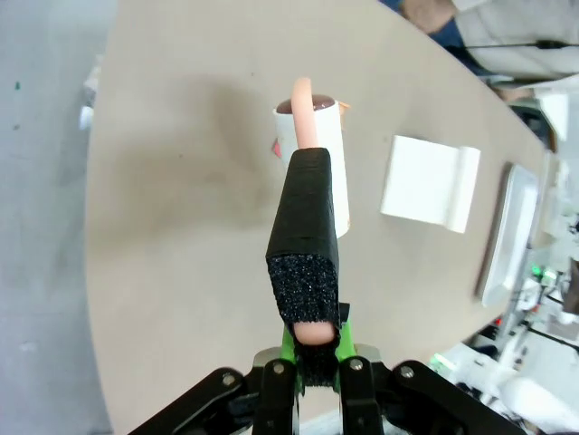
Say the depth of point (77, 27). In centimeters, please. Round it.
About 75 centimeters.
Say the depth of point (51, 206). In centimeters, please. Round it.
About 86 centimeters.
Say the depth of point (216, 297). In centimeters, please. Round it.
About 31 centimeters.
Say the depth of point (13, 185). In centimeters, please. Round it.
About 77 centimeters.
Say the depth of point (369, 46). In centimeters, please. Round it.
About 34 centimeters.
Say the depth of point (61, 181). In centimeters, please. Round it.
About 86 centimeters.
